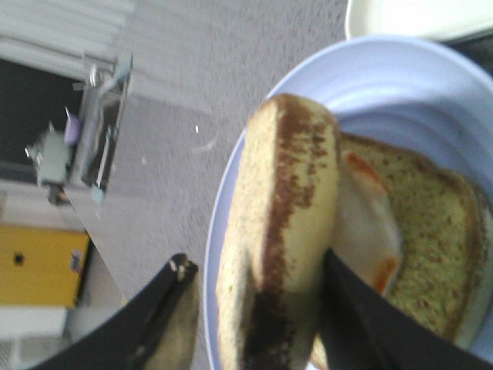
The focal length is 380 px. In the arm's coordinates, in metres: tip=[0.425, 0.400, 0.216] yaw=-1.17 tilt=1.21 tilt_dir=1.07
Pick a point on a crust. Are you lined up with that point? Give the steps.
Crust: pixel (281, 231)
Where the gripper would land if lowered straight down: (253, 280)
Gap right in the picture ≈ 0.023 m
Gap up in the picture ≈ 0.009 m
Picture right, in the arm's axes = (cos(yaw), sin(yaw)) = (cos(-1.17), sin(-1.17)) = (0.390, -0.921)
Picture up, in the arm's axes = (-sin(yaw), cos(yaw)) = (0.921, 0.390)
Move = gap right · picture right + gap up · picture up = 0.023 · (0.390, -0.921) + 0.009 · (0.921, 0.390) = (0.017, -0.018) m
Goal = tip + move = (0.425, 0.400) + (0.017, -0.018) = (0.442, 0.382) m
Distance to move = √(0.017² + (-0.018)²) = 0.025 m
Lined up (within 0.02 m)? 0.025 ≥ 0.02, so no
